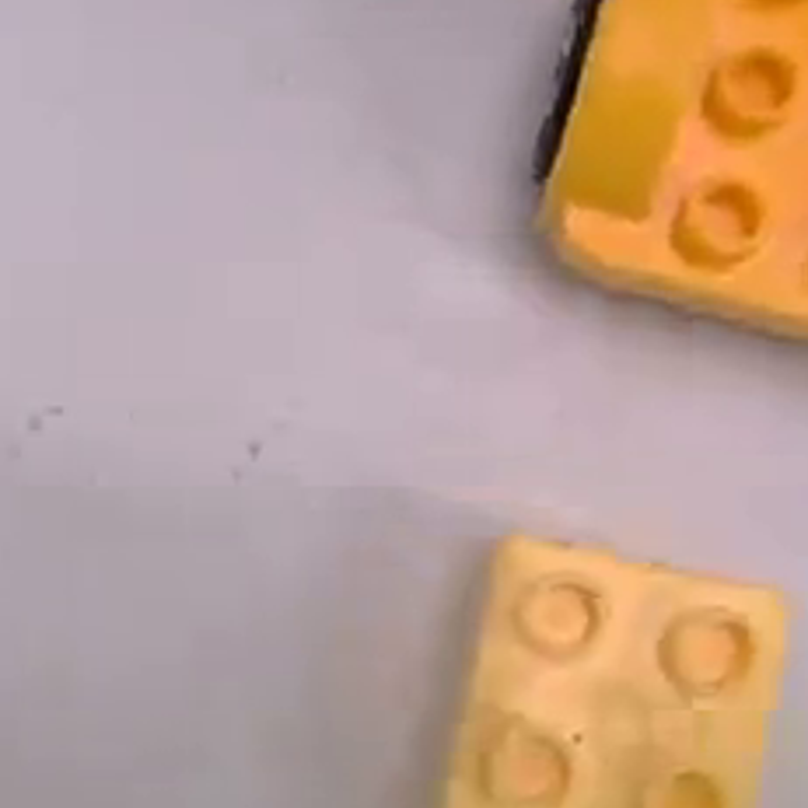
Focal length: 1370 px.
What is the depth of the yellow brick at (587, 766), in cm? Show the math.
Real size ≈ 3.2 cm
Endpoints: (452, 736), (756, 804)
Apparent size = √((756 - 452)² + (804 - 736)²) = 312 px
Depth = focal length · real size / apparent size = 1370 · 3.2 / 312 = 14.1 cm
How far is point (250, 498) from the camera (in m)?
0.170
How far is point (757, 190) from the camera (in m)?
0.150
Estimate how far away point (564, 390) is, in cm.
17.1
